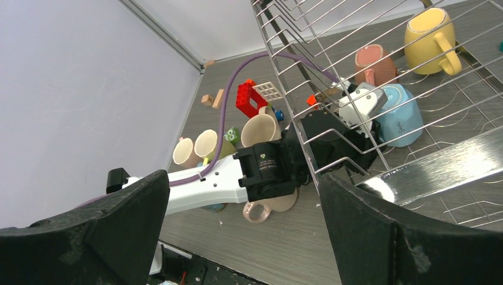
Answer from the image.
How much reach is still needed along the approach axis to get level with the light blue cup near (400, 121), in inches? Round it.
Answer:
8 inches ahead.
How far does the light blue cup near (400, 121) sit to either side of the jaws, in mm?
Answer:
250 millimeters right, more or less.
